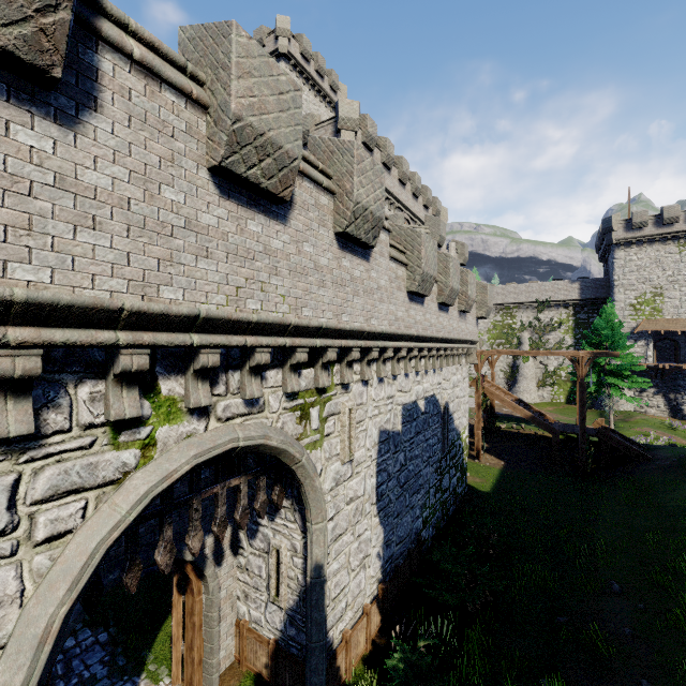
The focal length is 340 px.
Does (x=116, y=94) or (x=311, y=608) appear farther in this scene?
(x=311, y=608)

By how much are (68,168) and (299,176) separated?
368cm

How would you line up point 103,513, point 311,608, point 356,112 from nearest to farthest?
1. point 103,513
2. point 311,608
3. point 356,112

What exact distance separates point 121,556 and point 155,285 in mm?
5719

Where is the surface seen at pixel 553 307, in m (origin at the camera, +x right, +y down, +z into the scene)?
(28.25, -4.82, 46.00)

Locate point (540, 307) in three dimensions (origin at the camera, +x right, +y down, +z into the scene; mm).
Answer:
(26882, -4881, 46625)

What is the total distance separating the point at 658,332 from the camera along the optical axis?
3875 centimetres

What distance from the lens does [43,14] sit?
2809mm

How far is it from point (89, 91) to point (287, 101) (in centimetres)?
265

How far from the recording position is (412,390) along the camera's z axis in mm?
12242

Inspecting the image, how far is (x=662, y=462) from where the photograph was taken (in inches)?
771

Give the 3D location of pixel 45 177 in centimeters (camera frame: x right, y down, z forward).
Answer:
(-273, -152, 315)

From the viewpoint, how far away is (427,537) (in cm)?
1364

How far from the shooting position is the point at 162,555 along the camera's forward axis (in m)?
5.21

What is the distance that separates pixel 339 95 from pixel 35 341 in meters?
47.2

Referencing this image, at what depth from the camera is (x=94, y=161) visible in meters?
3.48

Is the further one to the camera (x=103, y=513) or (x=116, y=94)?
(x=103, y=513)

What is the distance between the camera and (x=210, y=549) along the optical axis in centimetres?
815

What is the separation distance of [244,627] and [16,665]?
21.7 ft

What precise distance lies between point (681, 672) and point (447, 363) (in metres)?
10.7

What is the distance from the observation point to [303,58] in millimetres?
34844

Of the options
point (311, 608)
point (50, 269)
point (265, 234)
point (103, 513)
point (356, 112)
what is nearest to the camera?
point (50, 269)

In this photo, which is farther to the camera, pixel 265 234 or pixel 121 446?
pixel 265 234
